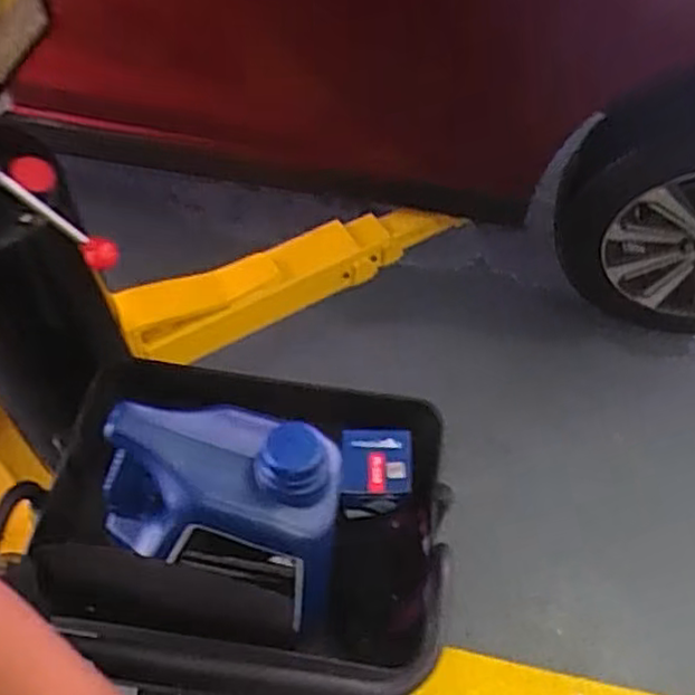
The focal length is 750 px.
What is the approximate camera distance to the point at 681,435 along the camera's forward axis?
1885 mm

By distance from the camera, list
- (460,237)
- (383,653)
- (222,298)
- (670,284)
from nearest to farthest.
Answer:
(383,653) < (222,298) < (670,284) < (460,237)

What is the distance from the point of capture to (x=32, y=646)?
375mm

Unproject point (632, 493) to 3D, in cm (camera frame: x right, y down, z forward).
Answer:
(73.5, 37.5, 194.4)

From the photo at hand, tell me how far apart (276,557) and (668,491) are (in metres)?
1.60

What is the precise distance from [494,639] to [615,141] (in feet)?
4.41

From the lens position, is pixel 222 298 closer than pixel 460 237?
Yes

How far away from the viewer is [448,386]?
1958 millimetres

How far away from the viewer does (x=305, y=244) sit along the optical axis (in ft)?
4.67

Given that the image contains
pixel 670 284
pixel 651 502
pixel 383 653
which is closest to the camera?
pixel 383 653

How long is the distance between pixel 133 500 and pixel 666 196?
43.38 inches

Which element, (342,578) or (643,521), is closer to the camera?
(342,578)

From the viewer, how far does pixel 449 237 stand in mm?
1749

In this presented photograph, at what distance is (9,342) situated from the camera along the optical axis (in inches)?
29.43

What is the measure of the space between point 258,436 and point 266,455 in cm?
2.9

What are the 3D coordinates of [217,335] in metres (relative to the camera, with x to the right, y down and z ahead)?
(-0.242, -0.022, 1.400)

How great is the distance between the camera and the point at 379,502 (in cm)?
76.3

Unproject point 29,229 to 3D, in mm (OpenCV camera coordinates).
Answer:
(-282, -104, 667)

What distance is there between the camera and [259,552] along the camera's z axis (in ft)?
1.96

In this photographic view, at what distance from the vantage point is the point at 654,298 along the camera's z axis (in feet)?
5.12

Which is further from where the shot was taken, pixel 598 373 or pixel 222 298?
pixel 598 373

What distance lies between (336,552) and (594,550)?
56.05 inches

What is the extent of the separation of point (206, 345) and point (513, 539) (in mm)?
1048
